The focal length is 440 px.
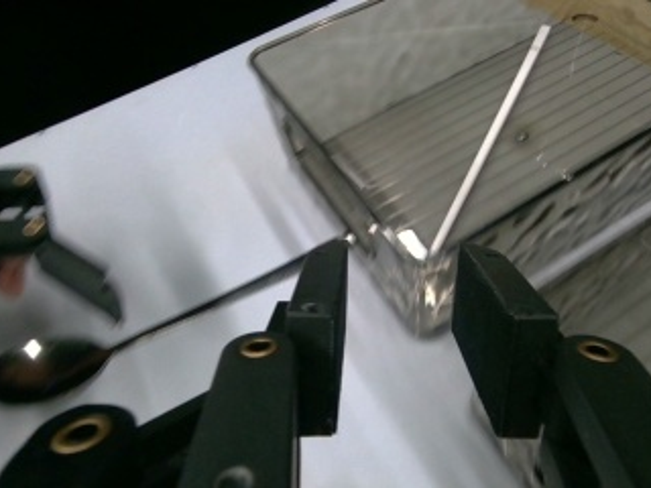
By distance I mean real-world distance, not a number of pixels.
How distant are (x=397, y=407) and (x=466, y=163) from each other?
147 millimetres

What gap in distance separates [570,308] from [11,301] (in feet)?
1.004

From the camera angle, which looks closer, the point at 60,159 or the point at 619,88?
the point at 619,88

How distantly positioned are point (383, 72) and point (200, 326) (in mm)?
187

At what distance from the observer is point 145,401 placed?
21.9 cm

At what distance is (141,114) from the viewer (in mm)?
348

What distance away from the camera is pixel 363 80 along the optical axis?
0.902ft

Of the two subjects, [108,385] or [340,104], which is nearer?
[108,385]

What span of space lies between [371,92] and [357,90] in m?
0.012

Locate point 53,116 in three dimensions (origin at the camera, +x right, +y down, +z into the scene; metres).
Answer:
(-0.240, -0.113, 0.408)

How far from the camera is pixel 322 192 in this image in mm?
230

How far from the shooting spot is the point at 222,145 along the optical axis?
311mm

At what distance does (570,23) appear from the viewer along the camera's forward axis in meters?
0.314

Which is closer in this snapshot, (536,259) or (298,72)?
(536,259)

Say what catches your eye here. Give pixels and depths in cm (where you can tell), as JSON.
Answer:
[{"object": "white table", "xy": [180, 171], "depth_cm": 30.4}, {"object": "dark spoon", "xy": [37, 367], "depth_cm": 22.5}, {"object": "smoky clear bin", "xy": [497, 153]}]

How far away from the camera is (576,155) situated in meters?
0.247

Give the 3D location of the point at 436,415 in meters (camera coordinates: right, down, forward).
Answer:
(0.048, 0.074, 0.187)

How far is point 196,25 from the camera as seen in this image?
15.77 inches
